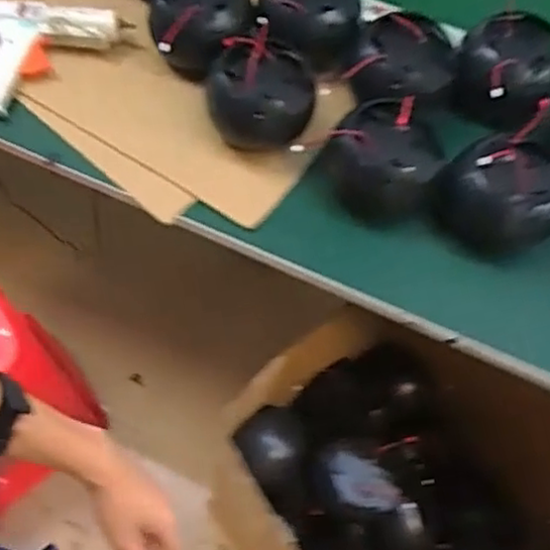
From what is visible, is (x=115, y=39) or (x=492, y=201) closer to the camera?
(x=492, y=201)

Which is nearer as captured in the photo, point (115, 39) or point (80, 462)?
point (80, 462)

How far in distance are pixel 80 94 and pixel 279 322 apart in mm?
601

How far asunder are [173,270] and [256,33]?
59.9cm

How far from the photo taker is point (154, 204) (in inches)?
32.26

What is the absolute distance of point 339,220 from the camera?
83.5cm

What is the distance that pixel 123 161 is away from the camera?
83.9 cm

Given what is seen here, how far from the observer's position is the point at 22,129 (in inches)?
33.63

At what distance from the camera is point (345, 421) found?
1.096 m

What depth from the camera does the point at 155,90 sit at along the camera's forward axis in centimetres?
85.9

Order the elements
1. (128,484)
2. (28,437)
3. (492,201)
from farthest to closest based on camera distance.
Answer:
1. (492,201)
2. (128,484)
3. (28,437)

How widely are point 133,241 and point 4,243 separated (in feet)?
0.873

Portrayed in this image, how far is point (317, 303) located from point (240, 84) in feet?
1.796

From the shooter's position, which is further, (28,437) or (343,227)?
(343,227)

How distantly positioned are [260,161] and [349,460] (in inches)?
18.94

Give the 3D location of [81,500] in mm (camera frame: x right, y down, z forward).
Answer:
(-392, 455, 1368)

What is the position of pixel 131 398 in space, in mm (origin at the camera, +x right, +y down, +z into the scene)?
(-305, 261, 1450)

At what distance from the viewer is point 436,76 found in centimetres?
84.4

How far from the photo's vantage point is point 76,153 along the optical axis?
2.752 feet

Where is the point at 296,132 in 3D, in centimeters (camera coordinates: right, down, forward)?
(2.3, -16.5, 82.1)

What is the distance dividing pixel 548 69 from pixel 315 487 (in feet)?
2.116

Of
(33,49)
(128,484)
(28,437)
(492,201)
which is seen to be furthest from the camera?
(33,49)

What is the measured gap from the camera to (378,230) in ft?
2.763
